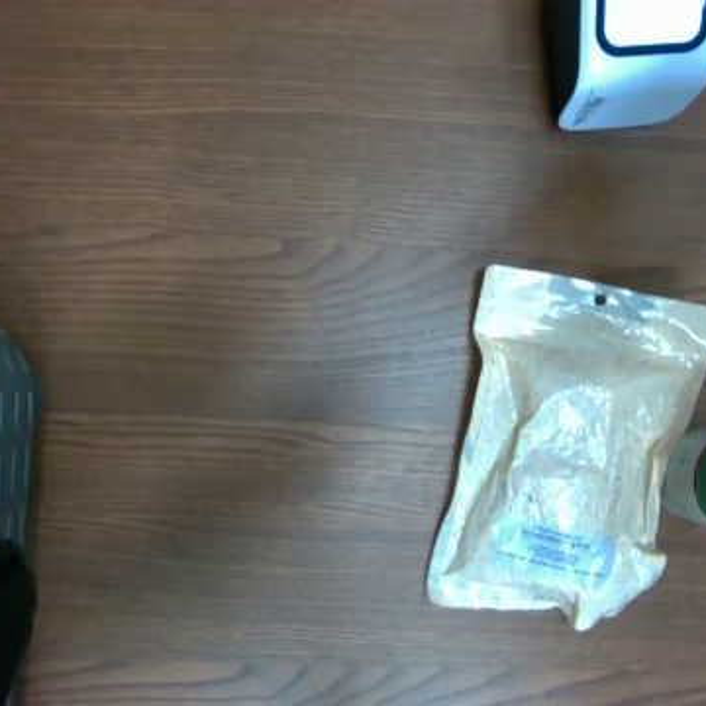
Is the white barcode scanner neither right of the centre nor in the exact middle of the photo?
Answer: No
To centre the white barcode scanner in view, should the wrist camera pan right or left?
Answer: Right
